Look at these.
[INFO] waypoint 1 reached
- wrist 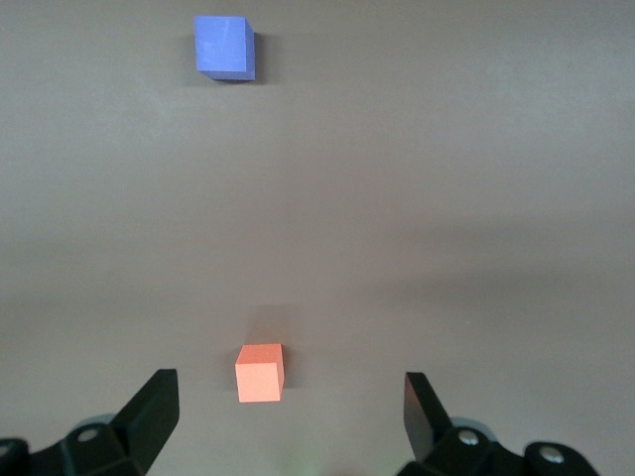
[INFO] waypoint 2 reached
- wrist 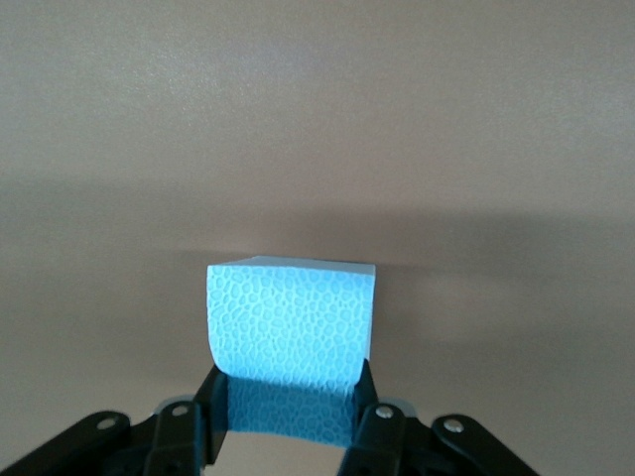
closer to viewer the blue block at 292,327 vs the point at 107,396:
blue block at 292,327
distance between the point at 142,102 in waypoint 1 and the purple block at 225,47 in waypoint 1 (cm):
15.3
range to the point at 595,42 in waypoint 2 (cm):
16.5
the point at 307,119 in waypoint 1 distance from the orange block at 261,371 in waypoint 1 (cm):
36.5
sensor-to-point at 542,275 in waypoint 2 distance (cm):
18.7
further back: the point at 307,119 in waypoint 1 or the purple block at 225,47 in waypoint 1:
point at 307,119 in waypoint 1
